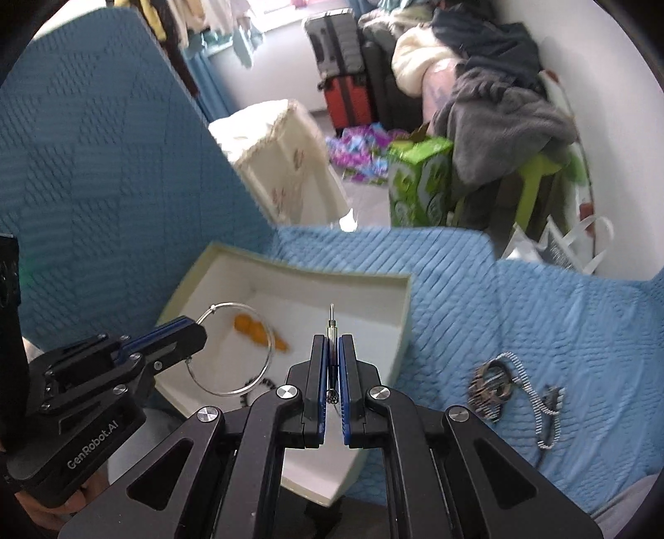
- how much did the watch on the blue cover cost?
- Can't tell from the photo.
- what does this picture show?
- A black gripper holding a slim metal piece over a white box on a blue quilted cover, with a watch and chain to the right and luggage and clothes in the background.
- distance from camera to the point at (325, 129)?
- 164.1 centimetres
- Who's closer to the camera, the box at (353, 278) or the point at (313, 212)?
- the box at (353, 278)
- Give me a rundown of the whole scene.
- A black gripper holds a thin metal piece upright over a white open box, which has a silver ring and an orange item at it, all on a blue quilted cover. A watch and a chunky silver chain lie on the cover to the right. Behind that is a cluttered area with suitcases, a green box and piles of clothes.
